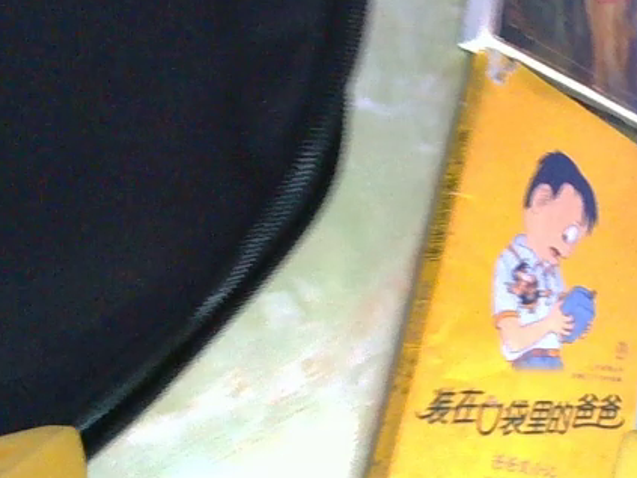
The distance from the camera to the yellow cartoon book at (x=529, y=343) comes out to 263 millimeters.
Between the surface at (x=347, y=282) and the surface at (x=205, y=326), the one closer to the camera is the surface at (x=205, y=326).
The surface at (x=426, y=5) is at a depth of 251 millimeters.
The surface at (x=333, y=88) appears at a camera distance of 150 millimeters.
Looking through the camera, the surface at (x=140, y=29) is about 160 millimeters away.
